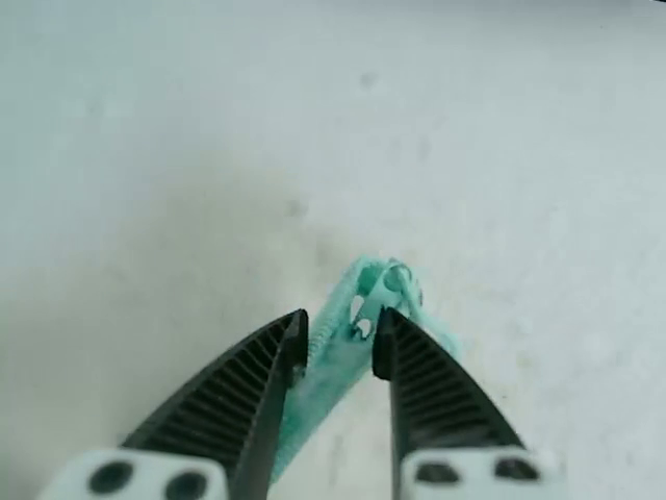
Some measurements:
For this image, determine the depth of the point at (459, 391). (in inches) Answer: 3.9
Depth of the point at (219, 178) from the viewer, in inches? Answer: 11.5
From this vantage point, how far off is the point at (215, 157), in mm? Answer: 294
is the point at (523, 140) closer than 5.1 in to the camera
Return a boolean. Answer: False
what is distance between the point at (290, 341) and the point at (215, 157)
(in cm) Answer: 20.0
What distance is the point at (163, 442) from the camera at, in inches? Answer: 3.3
